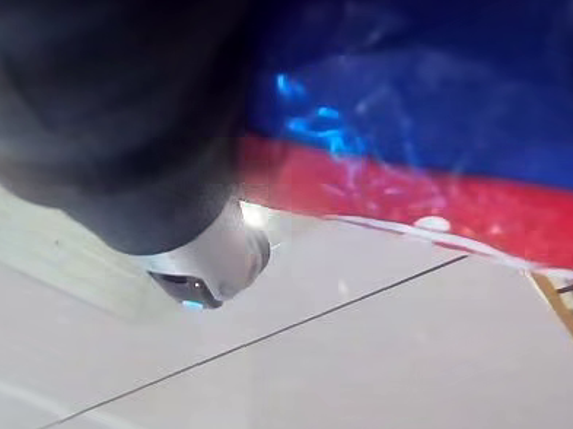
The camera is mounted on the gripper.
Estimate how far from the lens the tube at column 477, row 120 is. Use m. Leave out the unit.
0.071
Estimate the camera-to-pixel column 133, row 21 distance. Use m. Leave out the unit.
0.062
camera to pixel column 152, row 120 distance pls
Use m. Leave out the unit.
0.074
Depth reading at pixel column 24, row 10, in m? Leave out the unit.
0.056
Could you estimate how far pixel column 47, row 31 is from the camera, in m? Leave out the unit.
0.059
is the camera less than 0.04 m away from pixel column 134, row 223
no
